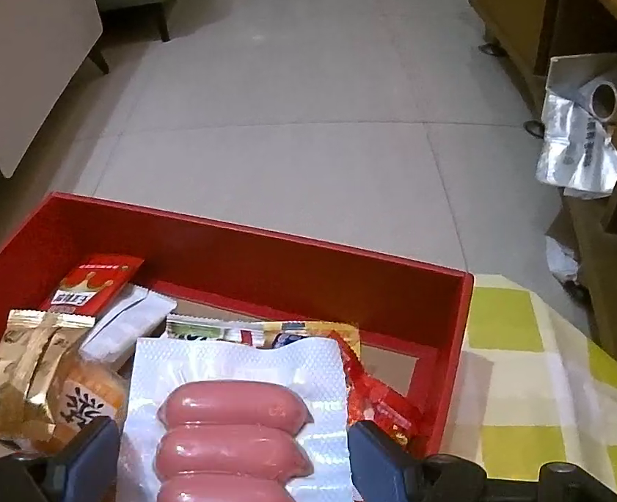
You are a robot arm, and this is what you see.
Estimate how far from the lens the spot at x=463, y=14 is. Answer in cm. roughly 142.4 cm
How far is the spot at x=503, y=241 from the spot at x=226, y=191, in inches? roughly 17.1 in
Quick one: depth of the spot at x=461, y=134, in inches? roughly 38.3 in
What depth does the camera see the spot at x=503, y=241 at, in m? roughly 0.775 m
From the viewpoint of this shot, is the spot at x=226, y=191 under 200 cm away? yes
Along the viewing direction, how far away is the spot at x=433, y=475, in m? roughly 0.094 m
